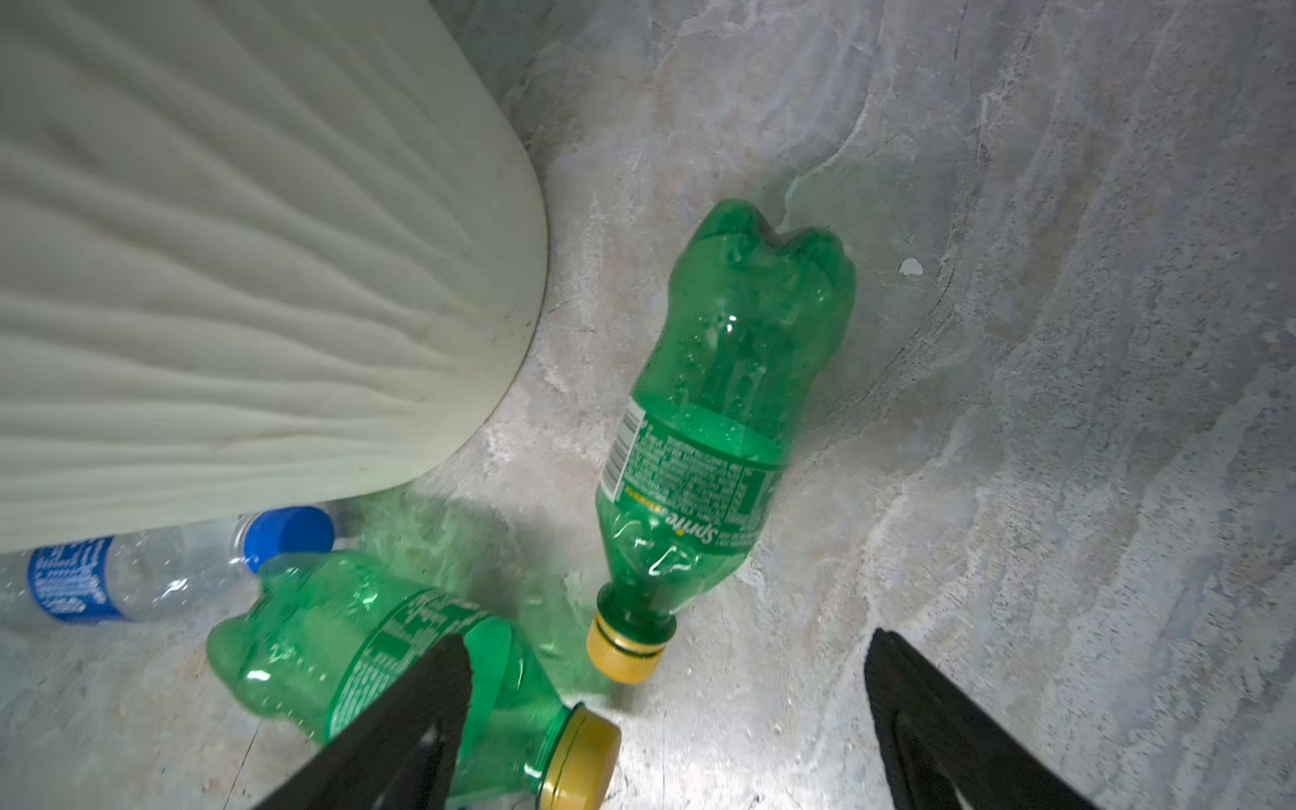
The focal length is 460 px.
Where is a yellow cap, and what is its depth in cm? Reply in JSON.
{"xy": [578, 774], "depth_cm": 14.9}
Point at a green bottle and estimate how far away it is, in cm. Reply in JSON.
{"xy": [763, 293], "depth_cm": 13.4}
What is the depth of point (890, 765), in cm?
8.5
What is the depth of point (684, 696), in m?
0.19
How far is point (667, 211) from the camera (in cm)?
21.4
